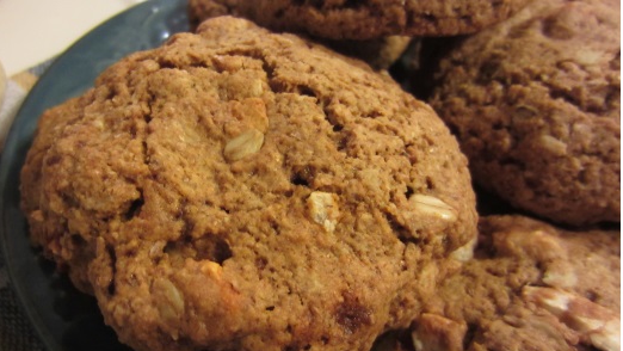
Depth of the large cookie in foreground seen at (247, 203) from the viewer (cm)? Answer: The camera is separated from the large cookie in foreground seen at (247, 203) by 14.1 centimeters.
